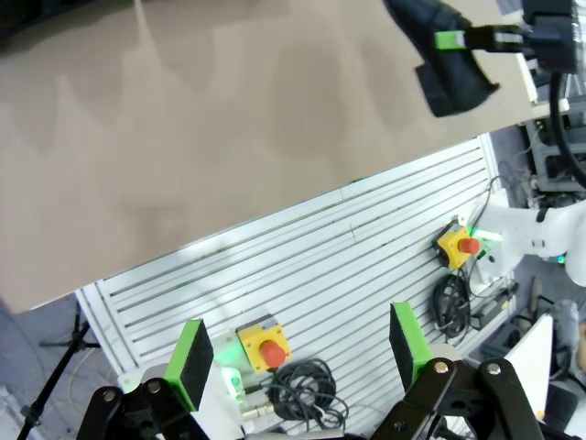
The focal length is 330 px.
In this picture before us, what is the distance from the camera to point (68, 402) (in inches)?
41.92

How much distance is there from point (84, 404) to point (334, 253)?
132.3cm

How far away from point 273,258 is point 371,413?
489mm

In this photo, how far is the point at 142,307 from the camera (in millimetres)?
525

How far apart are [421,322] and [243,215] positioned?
0.557m

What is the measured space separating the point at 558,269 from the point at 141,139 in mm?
3374

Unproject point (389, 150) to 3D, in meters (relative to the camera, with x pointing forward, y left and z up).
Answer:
(0.524, -0.156, 0.122)

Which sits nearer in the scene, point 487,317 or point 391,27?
point 391,27

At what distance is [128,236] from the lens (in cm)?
38.6

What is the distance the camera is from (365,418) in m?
0.724

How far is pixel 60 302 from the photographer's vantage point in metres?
1.062

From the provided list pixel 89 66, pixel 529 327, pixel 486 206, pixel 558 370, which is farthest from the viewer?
pixel 529 327

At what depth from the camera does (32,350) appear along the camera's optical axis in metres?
1.002

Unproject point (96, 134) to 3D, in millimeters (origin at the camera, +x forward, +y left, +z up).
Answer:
(360, 252, 115)

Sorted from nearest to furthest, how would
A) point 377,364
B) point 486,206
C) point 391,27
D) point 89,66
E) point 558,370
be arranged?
point 89,66 → point 391,27 → point 377,364 → point 486,206 → point 558,370

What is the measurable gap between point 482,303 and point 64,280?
972mm

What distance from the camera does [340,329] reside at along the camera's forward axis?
0.675 meters

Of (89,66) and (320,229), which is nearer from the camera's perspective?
(89,66)

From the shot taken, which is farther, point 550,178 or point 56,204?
point 550,178

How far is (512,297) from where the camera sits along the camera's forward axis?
87.8 cm

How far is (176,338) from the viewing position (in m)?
0.548

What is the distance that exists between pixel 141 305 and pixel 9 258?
250 mm

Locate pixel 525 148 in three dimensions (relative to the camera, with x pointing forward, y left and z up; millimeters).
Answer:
(2054, -1747, 584)
